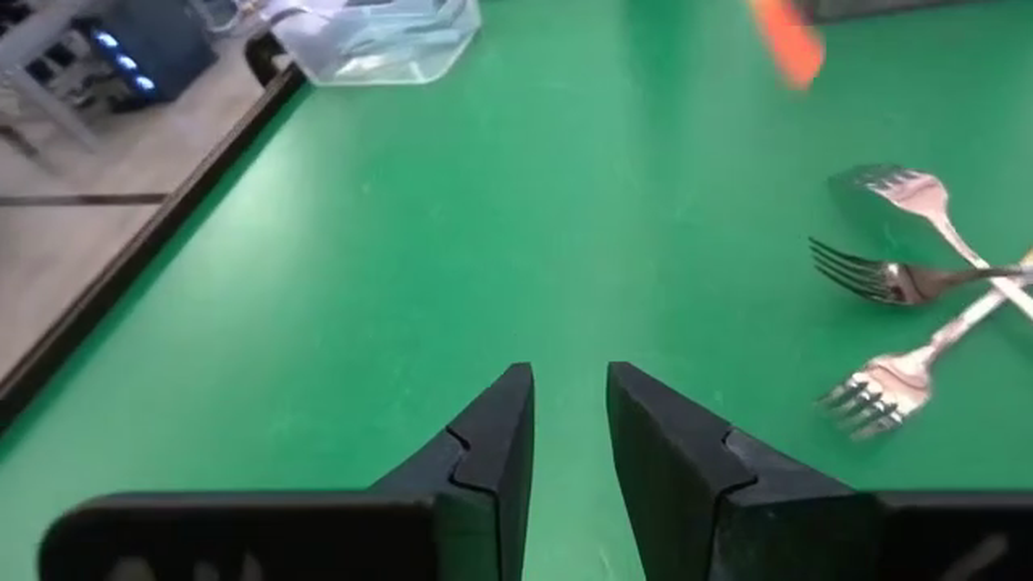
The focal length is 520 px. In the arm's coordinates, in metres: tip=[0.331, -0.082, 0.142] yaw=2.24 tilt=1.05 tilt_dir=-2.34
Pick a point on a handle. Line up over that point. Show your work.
Handle: at (1006, 284)
Going straight down, the gripper lands at: (625, 558)
Error right in the image ~ 0.187 m
Error up in the image ~ 0.101 m
Image right, in the arm's axes = (cos(yaw), sin(yaw)) = (cos(2.24), sin(2.24)) = (-0.620, 0.784)
Image up, in the arm's axes = (-sin(yaw), cos(yaw)) = (-0.784, -0.620)
Move = error right * image right + error up * image up = 0.187 * (-0.620, 0.784) + 0.101 * (-0.784, -0.620) = (-0.195, 0.084) m
Goal = tip + move = (0.331, -0.082) + (-0.195, 0.084) = (0.136, 0.002) m
Distance to move = sqrt((-0.195)**2 + 0.084**2) = 0.212 m
Already lined up (within 0.02 m)? 0.212 >= 0.02, so no
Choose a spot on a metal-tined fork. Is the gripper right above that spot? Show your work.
Metal-tined fork: at (894, 283)
Going straight down, the gripper lands at: (625, 558)
Error right in the image ~ 0.141 m
Error up in the image ~ 0.106 m
Image right, in the arm's axes = (cos(yaw), sin(yaw)) = (cos(2.24), sin(2.24)) = (-0.620, 0.784)
Image up, in the arm's axes = (-sin(yaw), cos(yaw)) = (-0.784, -0.620)
Move = error right * image right + error up * image up = 0.141 * (-0.620, 0.784) + 0.106 * (-0.784, -0.620) = (-0.171, 0.045) m
Goal = tip + move = (0.331, -0.082) + (-0.171, 0.045) = (0.160, -0.037) m
Distance to move = sqrt((-0.171)**2 + 0.045**2) = 0.177 m
Lined up (within 0.02 m)? 0.177 >= 0.02, so no
